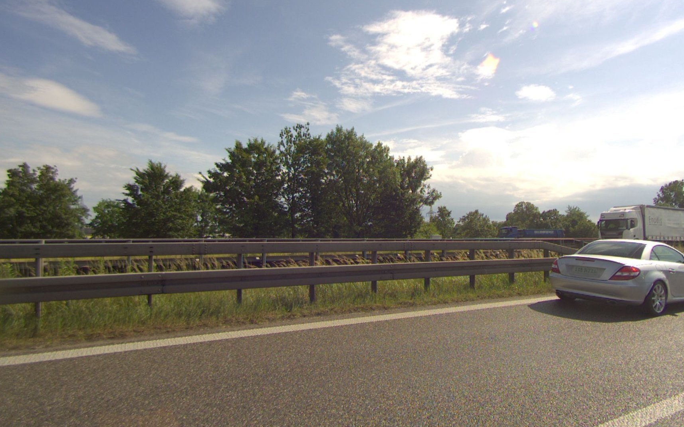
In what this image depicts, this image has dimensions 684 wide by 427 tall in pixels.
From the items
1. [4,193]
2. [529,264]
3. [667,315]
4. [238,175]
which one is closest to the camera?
[667,315]

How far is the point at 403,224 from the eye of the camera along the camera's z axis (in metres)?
36.8

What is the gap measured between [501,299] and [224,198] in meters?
27.2

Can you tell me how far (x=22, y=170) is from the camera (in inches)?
1360

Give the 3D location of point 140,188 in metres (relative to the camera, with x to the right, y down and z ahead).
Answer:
(-16.98, -1.98, 33.80)

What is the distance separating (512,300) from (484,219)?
75832 mm

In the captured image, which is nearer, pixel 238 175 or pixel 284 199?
pixel 238 175

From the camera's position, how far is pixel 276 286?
7438 mm

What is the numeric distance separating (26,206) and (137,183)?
29.4 feet

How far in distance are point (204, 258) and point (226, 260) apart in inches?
48.9

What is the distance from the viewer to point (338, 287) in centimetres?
795

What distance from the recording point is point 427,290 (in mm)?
8019

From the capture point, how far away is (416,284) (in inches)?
339

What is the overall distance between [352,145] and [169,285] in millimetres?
28270

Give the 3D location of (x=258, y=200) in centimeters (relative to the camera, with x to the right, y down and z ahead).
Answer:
(-614, -94, 2932)

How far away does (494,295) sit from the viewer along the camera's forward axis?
8.27m

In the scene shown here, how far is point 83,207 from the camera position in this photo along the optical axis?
40.4 metres

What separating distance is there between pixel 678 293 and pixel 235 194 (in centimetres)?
2849

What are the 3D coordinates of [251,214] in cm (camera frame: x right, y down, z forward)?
(-714, 6, 3119)

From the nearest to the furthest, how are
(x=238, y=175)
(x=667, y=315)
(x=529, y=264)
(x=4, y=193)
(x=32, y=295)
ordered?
(x=32, y=295) → (x=667, y=315) → (x=529, y=264) → (x=238, y=175) → (x=4, y=193)

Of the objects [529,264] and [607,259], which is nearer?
[607,259]

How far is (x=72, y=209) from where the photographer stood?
122 feet

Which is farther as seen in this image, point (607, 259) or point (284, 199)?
point (284, 199)
